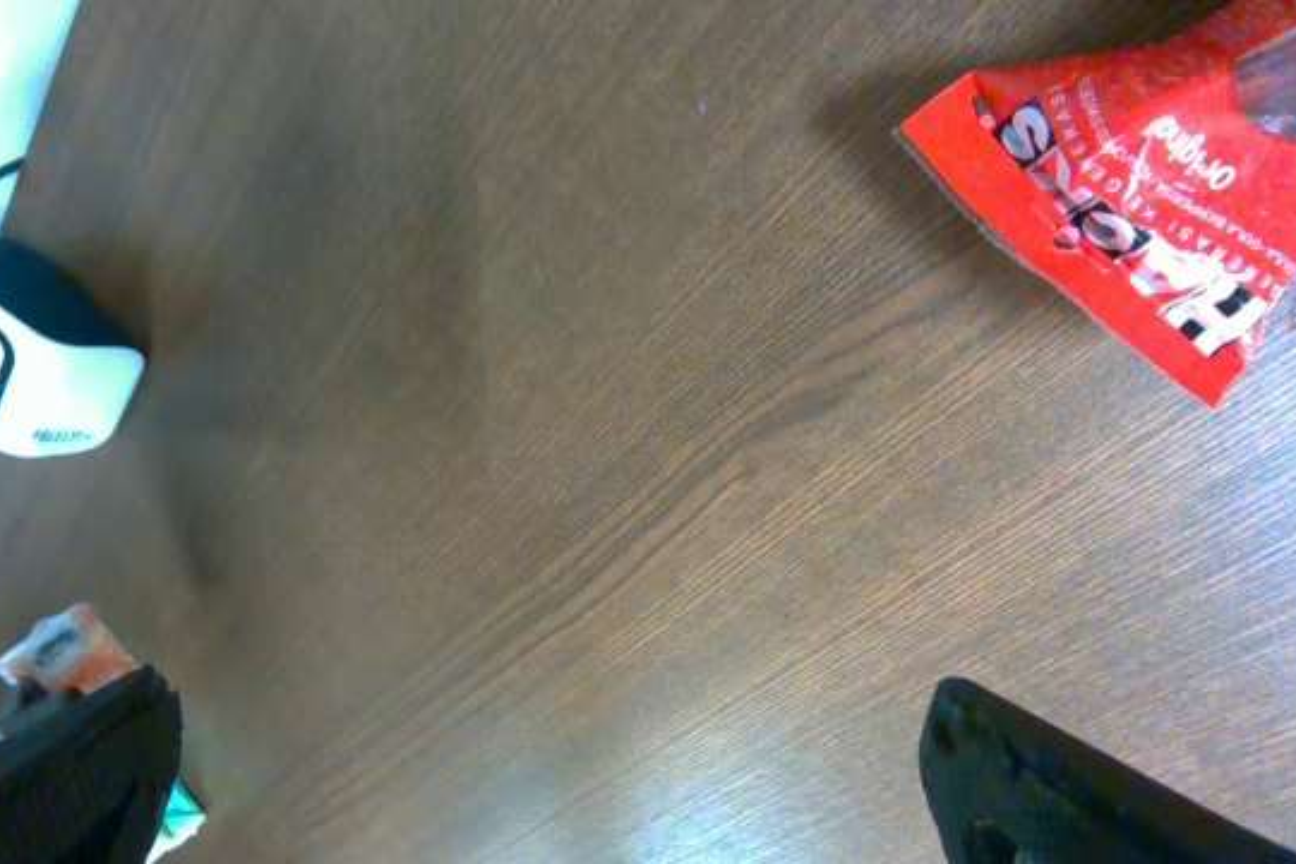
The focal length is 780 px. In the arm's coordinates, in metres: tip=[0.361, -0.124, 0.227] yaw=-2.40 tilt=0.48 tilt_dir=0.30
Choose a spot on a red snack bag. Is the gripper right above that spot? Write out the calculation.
Red snack bag: at (1122, 157)
Spot straight below the gripper: (808, 395)
Offset right in the picture ≈ 0.081 m
Offset up in the picture ≈ 0.080 m
Picture right, in the arm's axes = (cos(yaw), sin(yaw)) = (cos(-2.40), sin(-2.40)) = (-0.737, -0.675)
Picture up, in the arm's axes = (-sin(yaw), cos(yaw)) = (0.675, -0.737)
Move = offset right × picture right + offset up × picture up = 0.081 × (-0.737, -0.675) + 0.080 × (0.675, -0.737) = (-0.006, -0.114) m
New position = tip + move = (0.361, -0.124) + (-0.006, -0.114) = (0.355, -0.238) m
Distance to move = √((-0.006)² + (-0.114)²) = 0.114 m
Lined up (within 0.02 m)? 0.114 ≥ 0.02, so no
